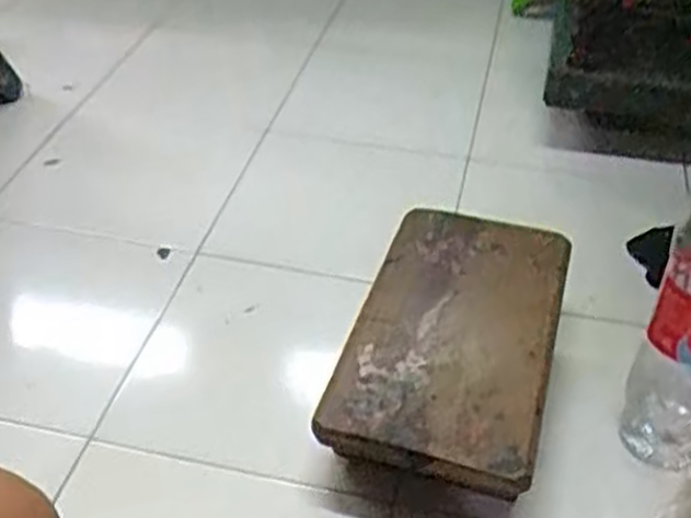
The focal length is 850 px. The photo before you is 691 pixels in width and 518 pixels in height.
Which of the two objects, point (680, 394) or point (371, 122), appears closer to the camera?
point (680, 394)

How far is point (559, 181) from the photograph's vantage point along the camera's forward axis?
1.17 meters

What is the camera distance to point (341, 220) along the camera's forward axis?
157.4 cm

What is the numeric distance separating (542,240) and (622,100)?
35.8 cm

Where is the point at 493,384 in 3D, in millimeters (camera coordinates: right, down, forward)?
(127, 108, 726)

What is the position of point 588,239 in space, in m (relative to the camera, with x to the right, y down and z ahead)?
(0.331, -0.026, 1.166)

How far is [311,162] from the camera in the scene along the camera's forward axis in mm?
1449

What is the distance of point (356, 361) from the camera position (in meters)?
0.75

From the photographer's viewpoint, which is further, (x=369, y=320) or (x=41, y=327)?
(x=41, y=327)

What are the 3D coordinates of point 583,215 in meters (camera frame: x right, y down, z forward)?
(0.323, -0.059, 1.168)

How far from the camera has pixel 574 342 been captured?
90.5 cm

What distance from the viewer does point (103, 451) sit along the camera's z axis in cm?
79.2

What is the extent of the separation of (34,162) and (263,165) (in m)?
0.36

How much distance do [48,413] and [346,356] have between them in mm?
424

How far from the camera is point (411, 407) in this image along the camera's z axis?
70.5 centimetres

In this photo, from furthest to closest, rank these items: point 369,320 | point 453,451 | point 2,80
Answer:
point 2,80 → point 369,320 → point 453,451

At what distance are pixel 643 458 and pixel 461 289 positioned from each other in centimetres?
23.5

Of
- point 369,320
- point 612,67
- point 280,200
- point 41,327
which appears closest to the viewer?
point 369,320

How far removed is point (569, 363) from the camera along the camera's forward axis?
2.944 feet

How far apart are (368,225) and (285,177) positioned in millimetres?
243

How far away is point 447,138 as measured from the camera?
161.8 centimetres

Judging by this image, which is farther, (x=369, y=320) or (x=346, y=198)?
(x=346, y=198)

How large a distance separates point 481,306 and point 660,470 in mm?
230
